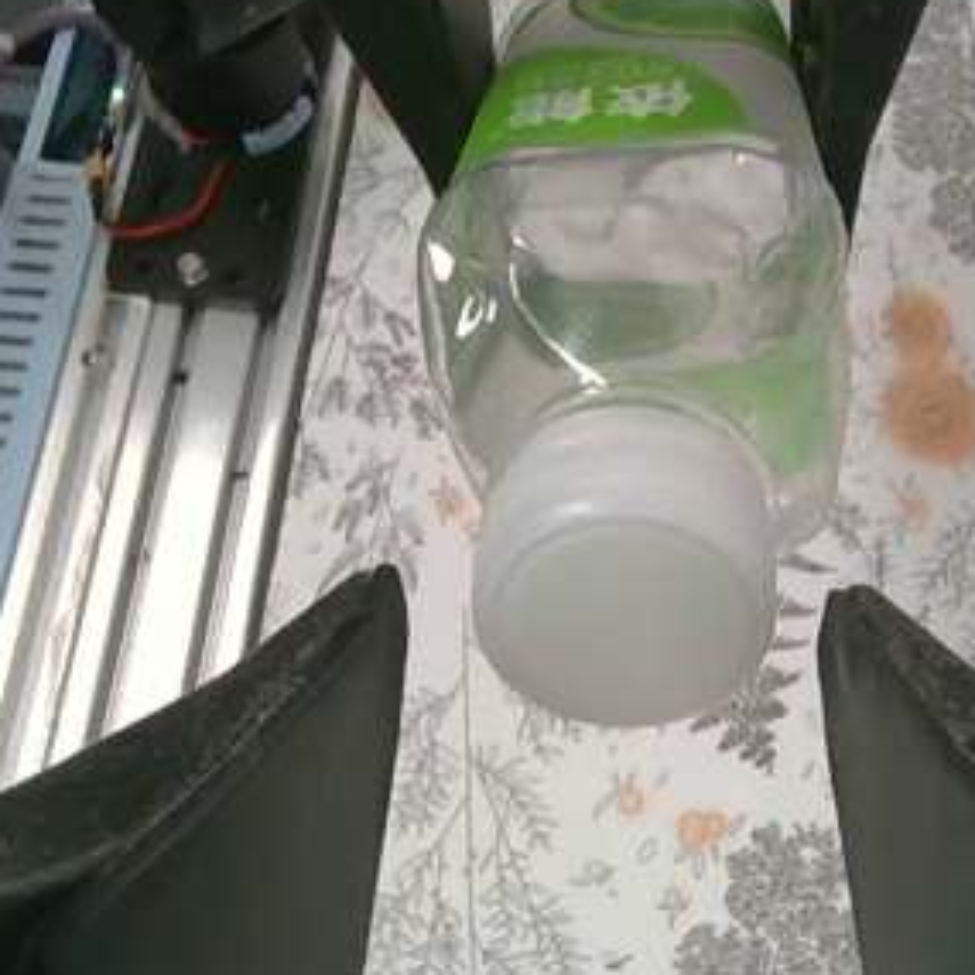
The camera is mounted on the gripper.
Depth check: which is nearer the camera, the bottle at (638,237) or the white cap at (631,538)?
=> The white cap sits closer.
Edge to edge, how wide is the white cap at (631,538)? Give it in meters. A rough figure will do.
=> The white cap at (631,538): about 0.03 meters.
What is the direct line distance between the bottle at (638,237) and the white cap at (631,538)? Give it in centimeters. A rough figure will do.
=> I get 5 centimeters.
